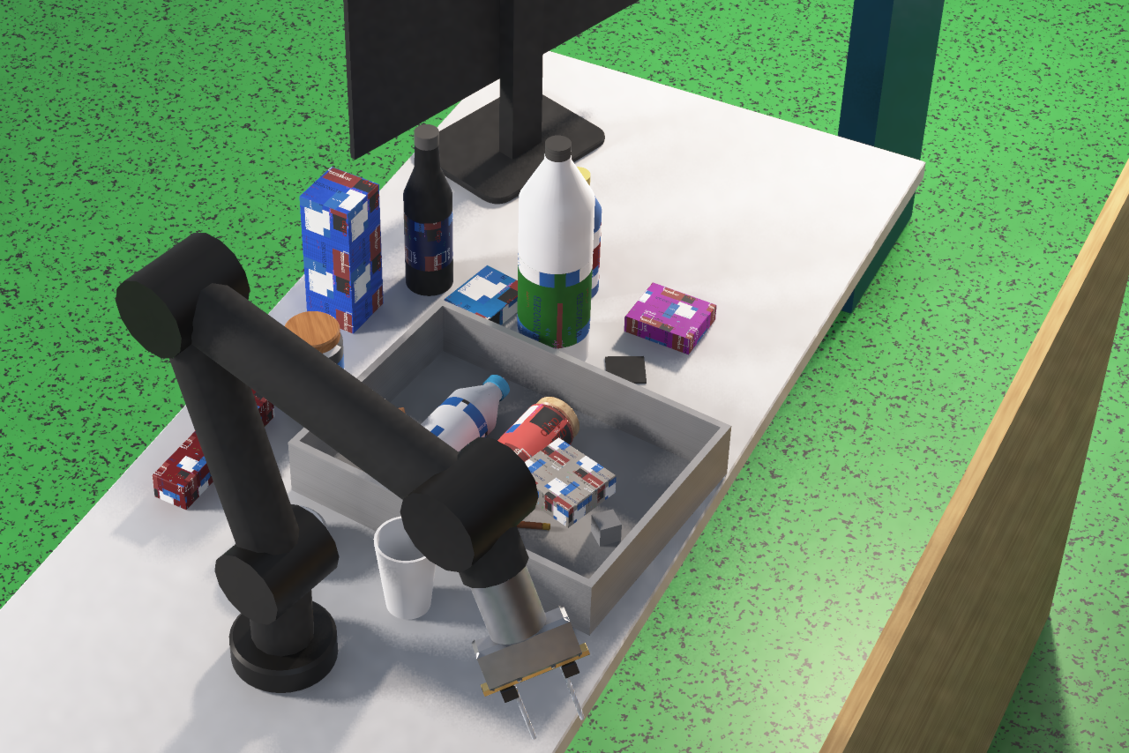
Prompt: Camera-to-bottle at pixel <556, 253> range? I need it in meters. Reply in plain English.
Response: The depth is 2.75 m.

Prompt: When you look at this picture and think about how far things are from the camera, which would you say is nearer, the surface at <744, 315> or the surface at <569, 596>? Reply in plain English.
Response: It's the surface at <569, 596>.

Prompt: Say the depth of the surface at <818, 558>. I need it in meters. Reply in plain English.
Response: That's 3.71 m.

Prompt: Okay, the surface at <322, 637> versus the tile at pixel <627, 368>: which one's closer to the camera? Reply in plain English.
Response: Going with the surface at <322, 637>.

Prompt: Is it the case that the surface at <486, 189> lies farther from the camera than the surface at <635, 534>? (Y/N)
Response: Y

